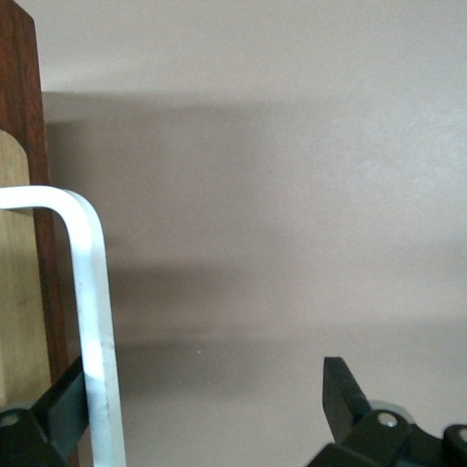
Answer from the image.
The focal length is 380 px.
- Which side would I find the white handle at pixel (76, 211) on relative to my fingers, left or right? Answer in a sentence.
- Relative to the end effector, the white handle at pixel (76, 211) falls on the left.
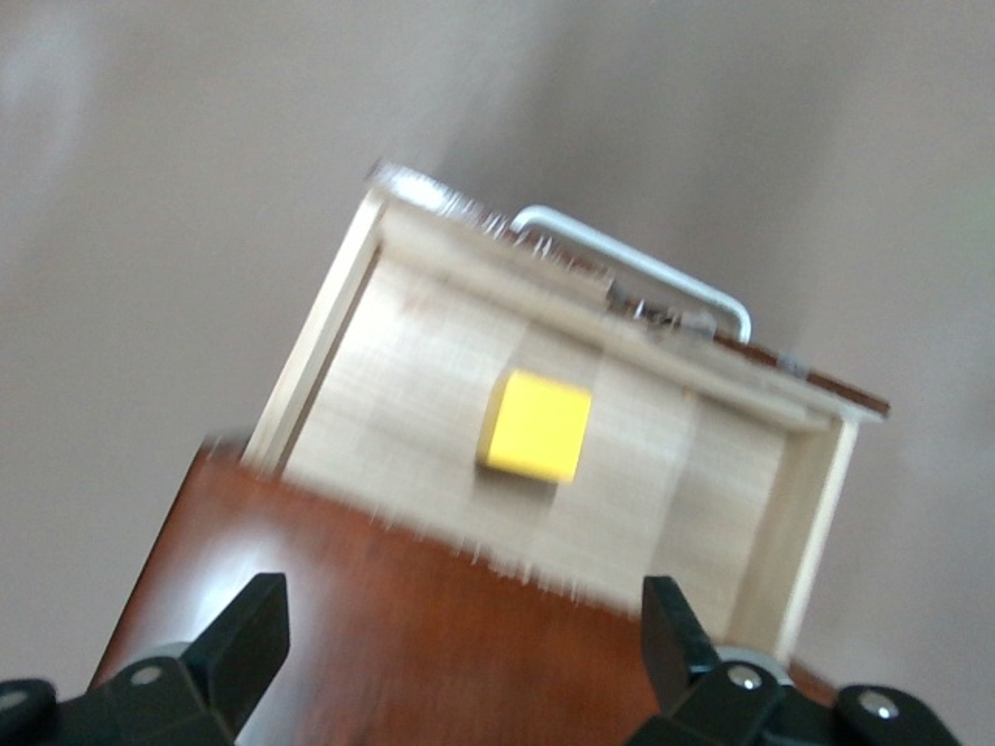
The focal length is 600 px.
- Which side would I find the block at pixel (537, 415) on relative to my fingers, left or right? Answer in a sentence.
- Relative to the end effector, the block at pixel (537, 415) falls on the right.
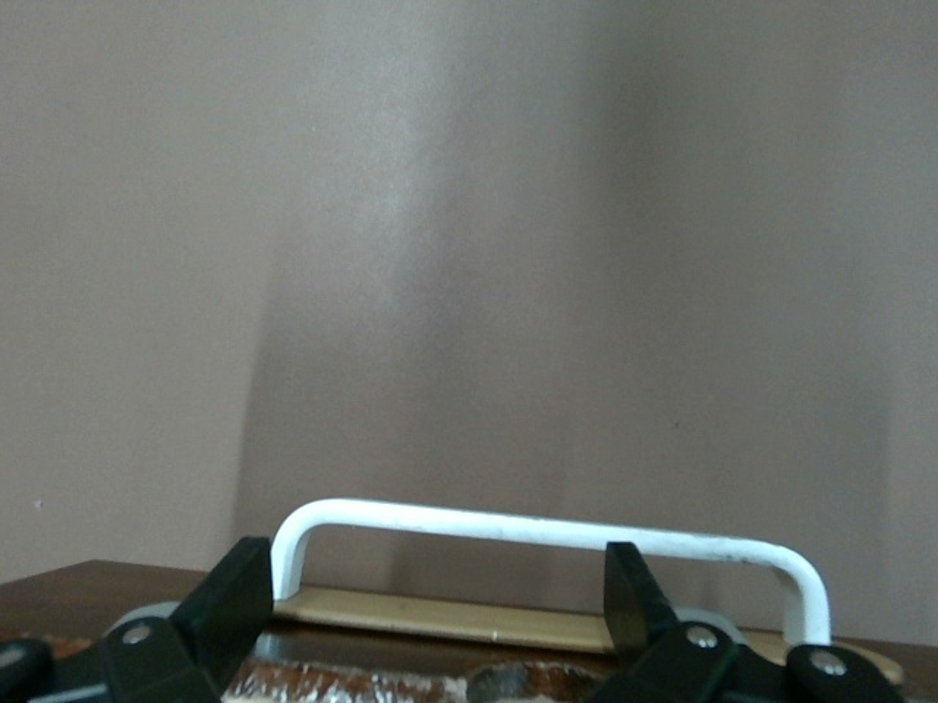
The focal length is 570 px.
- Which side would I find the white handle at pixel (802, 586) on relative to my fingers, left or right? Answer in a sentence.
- Relative to the end effector, the white handle at pixel (802, 586) falls on the right.
